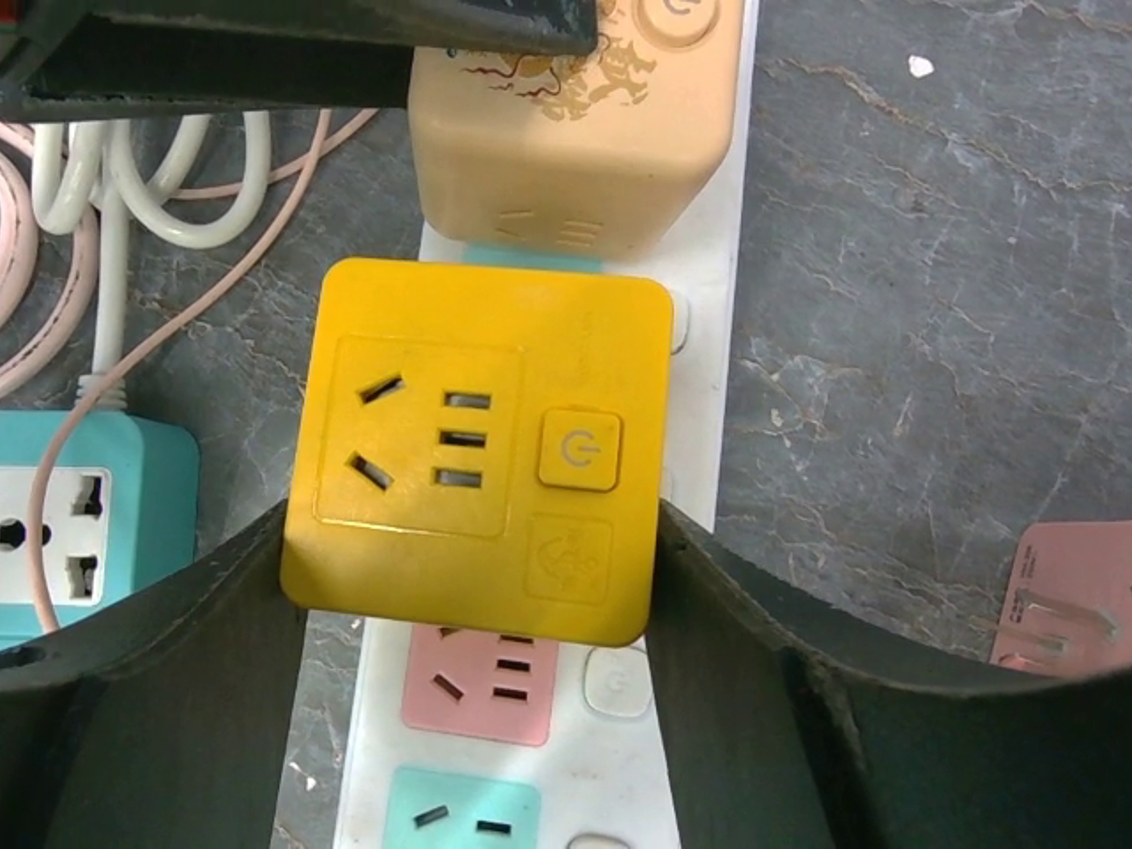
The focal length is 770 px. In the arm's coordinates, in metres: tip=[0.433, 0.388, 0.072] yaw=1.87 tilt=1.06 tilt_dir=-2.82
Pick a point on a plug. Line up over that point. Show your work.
Plug: pixel (473, 520)
Spot straight below the gripper: (474, 512)
Offset right in the picture ≈ 0.002 m
Offset up in the picture ≈ -0.003 m
Picture right, in the arm's axes = (cos(yaw), sin(yaw)) = (cos(1.87), sin(1.87)) = (-0.295, 0.956)
Picture up, in the arm's axes = (-sin(yaw), cos(yaw)) = (-0.956, -0.295)
Move = offset right · picture right + offset up · picture up = 0.002 · (-0.295, 0.956) + (-0.003) · (-0.956, -0.295) = (0.002, 0.003) m
Target = tip + move = (0.433, 0.388) + (0.002, 0.003) = (0.435, 0.391) m
Distance to move = √(0.002² + 0.003²) = 0.004 m
Lined up already (within 0.02 m)? 0.004 < 0.02, so yes
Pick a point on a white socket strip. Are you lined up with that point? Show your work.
White socket strip: pixel (598, 773)
Spot straight below the gripper: (474, 512)
Offset right in the picture ≈ 0.026 m
Offset up in the picture ≈ -0.056 m
Picture right, in the arm's axes = (cos(yaw), sin(yaw)) = (cos(1.87), sin(1.87)) = (-0.295, 0.956)
Picture up, in the arm's axes = (-sin(yaw), cos(yaw)) = (-0.956, -0.295)
Move = offset right · picture right + offset up · picture up = 0.026 · (-0.295, 0.956) + (-0.056) · (-0.956, -0.295) = (0.046, 0.041) m
Target = tip + move = (0.433, 0.388) + (0.046, 0.041) = (0.479, 0.429) m
Distance to move = √(0.046² + 0.041²) = 0.062 m
Lined up (within 0.02 m)? 0.062 ≥ 0.02, so no
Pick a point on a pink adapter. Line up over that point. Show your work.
Pink adapter: pixel (1124, 584)
Spot straight below the gripper: (474, 512)
Offset right in the picture ≈ 0.135 m
Offset up in the picture ≈ -0.014 m
Picture right, in the arm's axes = (cos(yaw), sin(yaw)) = (cos(1.87), sin(1.87)) = (-0.295, 0.956)
Picture up, in the arm's axes = (-sin(yaw), cos(yaw)) = (-0.956, -0.295)
Move = offset right · picture right + offset up · picture up = 0.135 · (-0.295, 0.956) + (-0.014) · (-0.956, -0.295) = (-0.026, 0.133) m
Target = tip + move = (0.433, 0.388) + (-0.026, 0.133) = (0.407, 0.521) m
Distance to move = √((-0.026)² + 0.133²) = 0.136 m
Lined up already (within 0.02 m)? 0.136 ≥ 0.02, so no
